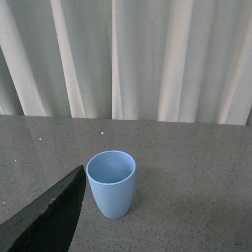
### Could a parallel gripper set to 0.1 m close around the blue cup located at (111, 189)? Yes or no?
Yes

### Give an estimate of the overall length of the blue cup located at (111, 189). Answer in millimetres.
117 mm

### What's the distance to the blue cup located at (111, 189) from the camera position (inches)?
12 in

